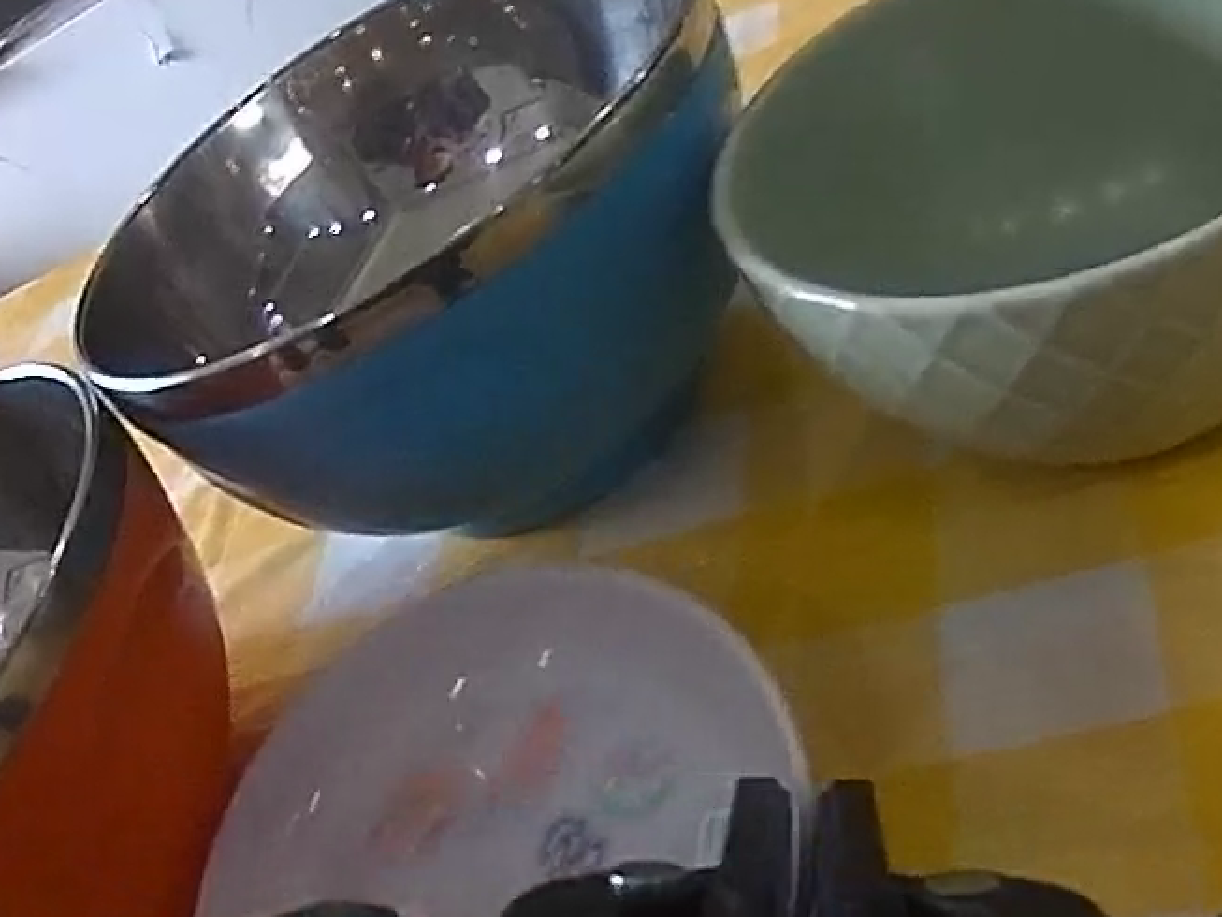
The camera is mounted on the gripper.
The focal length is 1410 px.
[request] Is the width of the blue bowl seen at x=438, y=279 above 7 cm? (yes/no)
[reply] yes
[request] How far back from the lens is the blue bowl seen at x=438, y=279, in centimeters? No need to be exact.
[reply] 18
